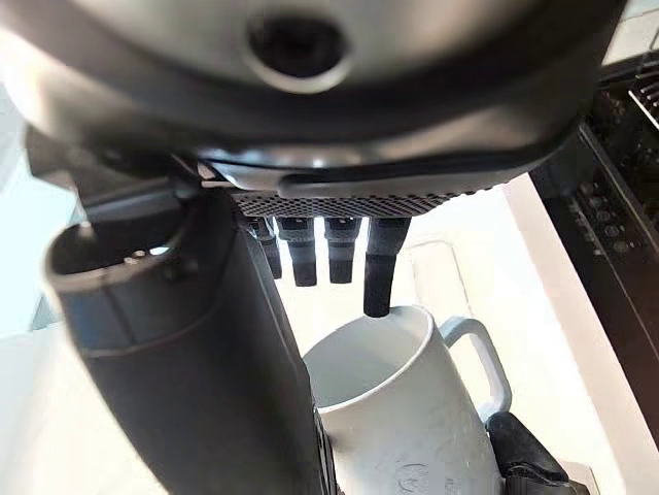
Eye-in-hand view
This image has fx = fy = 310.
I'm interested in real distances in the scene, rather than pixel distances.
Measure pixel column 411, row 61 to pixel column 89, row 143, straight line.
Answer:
roughly 2.0 inches
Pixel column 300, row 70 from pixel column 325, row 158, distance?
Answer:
Straight line: 0.6 inches.
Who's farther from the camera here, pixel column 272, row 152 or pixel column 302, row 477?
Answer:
Pixel column 302, row 477 is the more distant one.
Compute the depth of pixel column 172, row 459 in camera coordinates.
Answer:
Maybe 2.4 inches.
